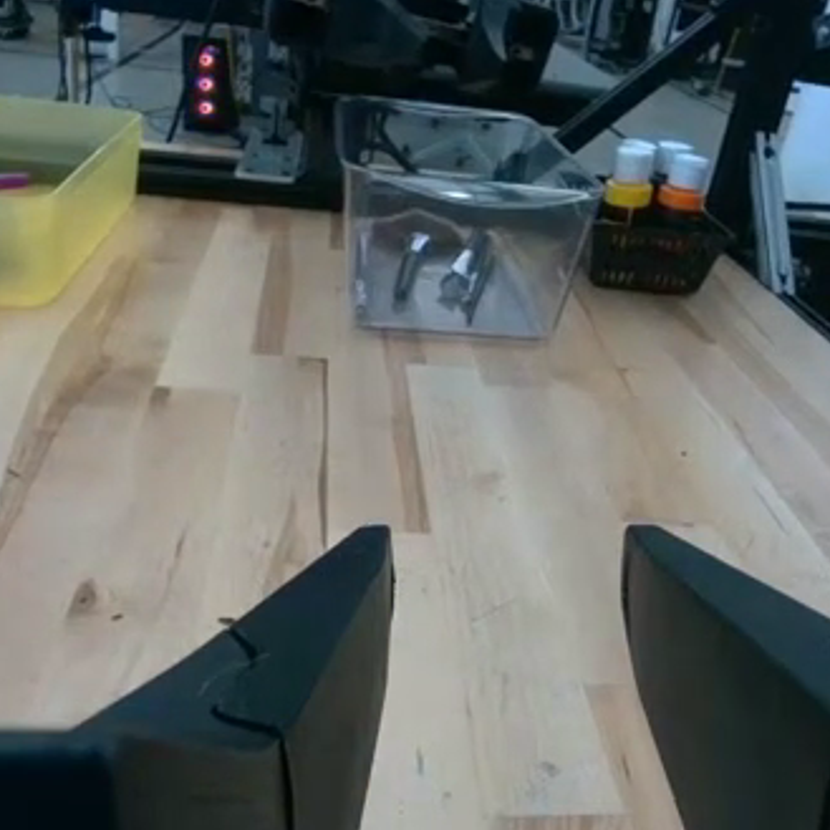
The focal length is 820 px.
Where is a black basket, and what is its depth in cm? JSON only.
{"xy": [647, 258], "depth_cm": 61.3}
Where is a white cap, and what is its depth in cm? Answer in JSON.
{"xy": [687, 175], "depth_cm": 59.7}
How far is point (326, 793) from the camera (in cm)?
7.0
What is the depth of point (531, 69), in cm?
56.8
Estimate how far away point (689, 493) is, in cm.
39.2
